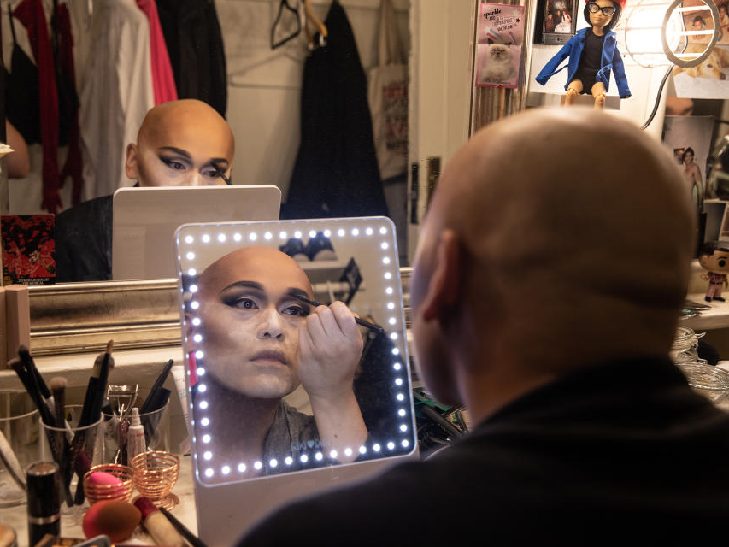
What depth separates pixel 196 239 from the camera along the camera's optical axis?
2.77 feet

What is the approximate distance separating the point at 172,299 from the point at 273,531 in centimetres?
85

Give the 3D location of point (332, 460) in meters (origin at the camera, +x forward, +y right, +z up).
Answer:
(0.84, -0.04, -0.24)

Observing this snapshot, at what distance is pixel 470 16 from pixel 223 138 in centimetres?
55

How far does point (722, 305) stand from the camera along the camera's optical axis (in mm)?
1548

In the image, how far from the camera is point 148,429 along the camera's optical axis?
0.92 metres

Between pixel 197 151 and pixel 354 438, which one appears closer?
pixel 354 438

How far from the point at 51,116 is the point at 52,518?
26.3 inches

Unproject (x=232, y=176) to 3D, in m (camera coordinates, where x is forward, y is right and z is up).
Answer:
(1.20, -0.24, 0.18)

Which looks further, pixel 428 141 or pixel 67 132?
pixel 428 141

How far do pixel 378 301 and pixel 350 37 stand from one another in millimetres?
588

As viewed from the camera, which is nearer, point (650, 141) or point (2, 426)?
point (650, 141)

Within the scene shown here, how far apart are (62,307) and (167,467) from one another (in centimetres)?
39

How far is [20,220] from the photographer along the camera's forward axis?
1.09 m

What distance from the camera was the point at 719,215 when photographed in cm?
163

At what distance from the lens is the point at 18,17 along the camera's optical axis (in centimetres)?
105

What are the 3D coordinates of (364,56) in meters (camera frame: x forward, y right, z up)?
(1.26, 0.00, 0.41)

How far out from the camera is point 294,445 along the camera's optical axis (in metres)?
0.83

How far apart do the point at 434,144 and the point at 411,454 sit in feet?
2.24

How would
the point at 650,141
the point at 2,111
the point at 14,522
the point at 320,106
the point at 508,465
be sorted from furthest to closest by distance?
the point at 320,106 > the point at 2,111 > the point at 14,522 > the point at 650,141 > the point at 508,465

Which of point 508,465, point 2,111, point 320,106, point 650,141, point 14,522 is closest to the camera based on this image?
point 508,465

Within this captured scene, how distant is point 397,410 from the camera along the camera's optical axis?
89 centimetres

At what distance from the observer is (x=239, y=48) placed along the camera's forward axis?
118cm
